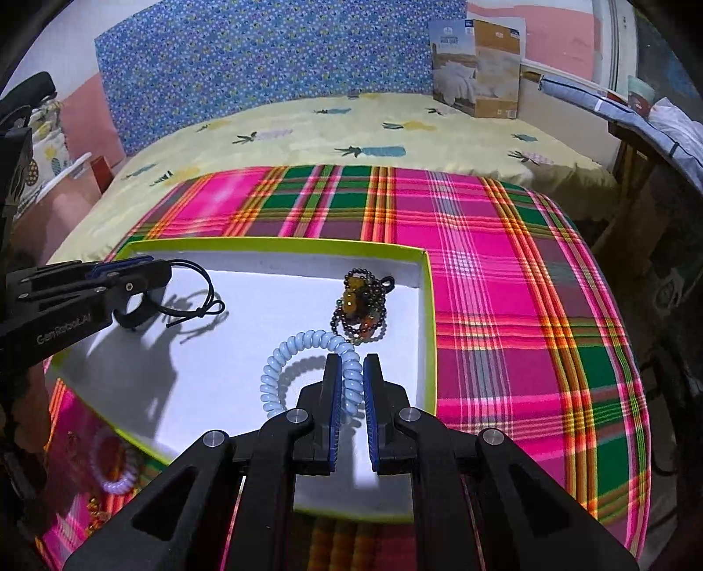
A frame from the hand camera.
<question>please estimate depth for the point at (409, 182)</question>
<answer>The point at (409, 182) lies at roughly 29.3 centimeters from the camera.</answer>
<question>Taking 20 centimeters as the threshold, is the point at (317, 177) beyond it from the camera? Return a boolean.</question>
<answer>True</answer>
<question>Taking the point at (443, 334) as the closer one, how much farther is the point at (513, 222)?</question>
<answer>In this image, the point at (513, 222) is behind the point at (443, 334) by roughly 7.4 centimeters.</answer>
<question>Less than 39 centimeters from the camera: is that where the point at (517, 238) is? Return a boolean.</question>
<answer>True</answer>
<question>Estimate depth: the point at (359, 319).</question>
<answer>The distance from the camera to the point at (359, 319) is 16.1 centimeters.</answer>
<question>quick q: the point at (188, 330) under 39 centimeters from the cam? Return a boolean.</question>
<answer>True</answer>
